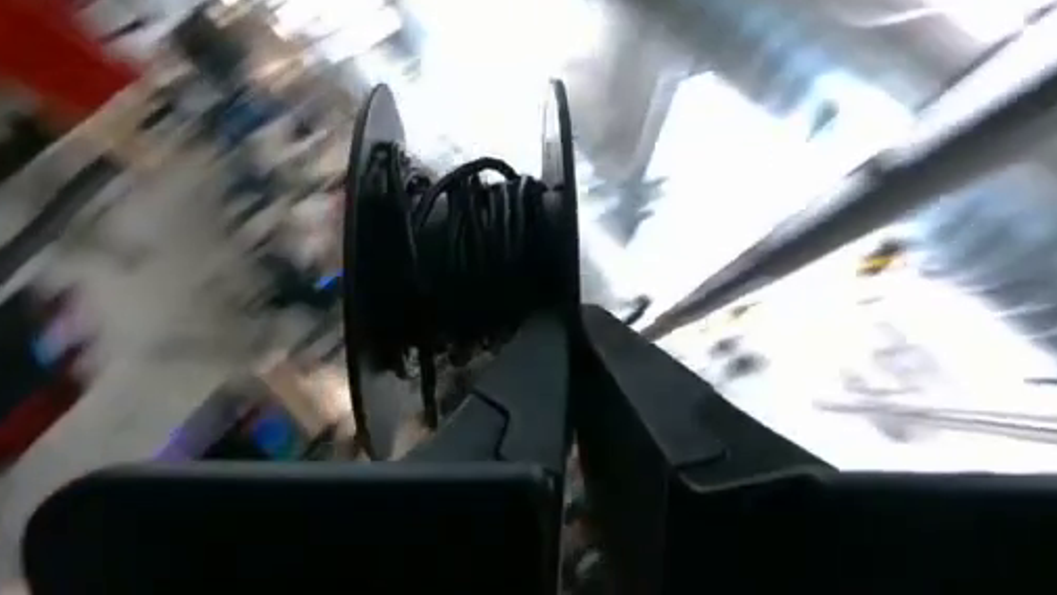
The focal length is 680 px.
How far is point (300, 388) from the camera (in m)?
2.313
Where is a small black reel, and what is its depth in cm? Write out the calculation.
Pixel: (459, 250)
Opposite edges: (343, 273), (577, 267)
Apparent size = sqrt((577 - 343)**2 + (273 - 267)**2) = 234 px
Actual size ~ 3.8 cm
Distance from the camera = focal length * actual size / apparent size = 680 * 3.8 / 234 = 11.0 cm
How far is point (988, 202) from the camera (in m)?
2.310
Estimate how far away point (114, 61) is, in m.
1.508
